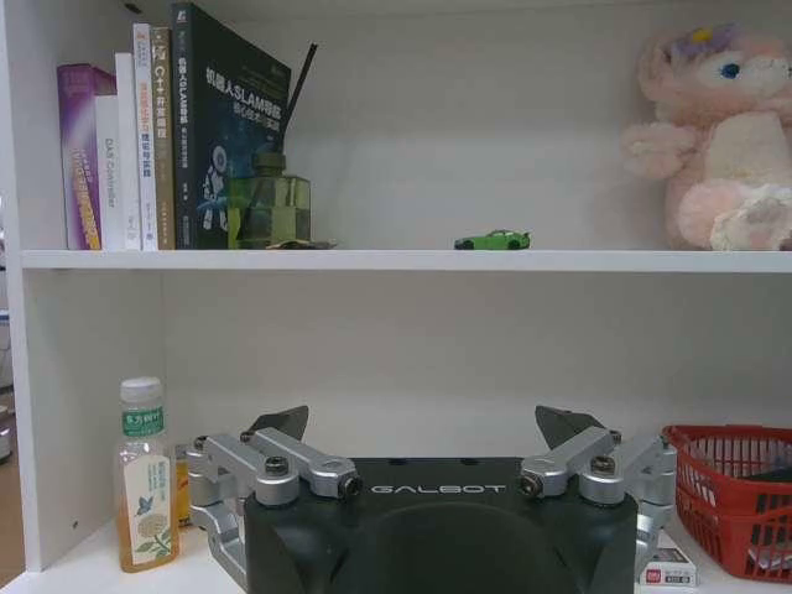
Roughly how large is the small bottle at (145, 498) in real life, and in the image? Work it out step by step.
Actual size ≈ 20.8 cm
Opposite edges: (138, 378), (150, 567)
Size in the image = √((150 − 138)² + (567 − 378)²) = 189 px
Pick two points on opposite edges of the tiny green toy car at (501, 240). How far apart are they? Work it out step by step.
Actual size ≈ 7.9 cm
Opposite edges: (457, 240), (530, 240)
Size in the image = 530 − 457 = 73 px
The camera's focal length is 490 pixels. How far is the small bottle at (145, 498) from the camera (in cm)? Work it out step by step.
Distance = focal length × actual size ÷ size in the image = 490 × 20.8 ÷ 189 = 53.9 cm
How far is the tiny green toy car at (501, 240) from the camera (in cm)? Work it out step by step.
Distance = focal length × actual size ÷ size in the image = 490 × 7.9 ÷ 73 = 53.0 cm
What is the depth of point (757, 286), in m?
0.641
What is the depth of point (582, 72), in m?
0.637
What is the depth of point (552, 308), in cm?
67.2
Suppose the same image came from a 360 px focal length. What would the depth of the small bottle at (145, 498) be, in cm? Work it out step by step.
Distance = focal length × actual size ÷ size in the image = 360 × 20.8 ÷ 189 = 39.6 cm
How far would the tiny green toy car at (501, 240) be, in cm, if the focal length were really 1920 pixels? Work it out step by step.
Distance = focal length × actual size ÷ size in the image = 1920 × 7.9 ÷ 73 = 207.8 cm
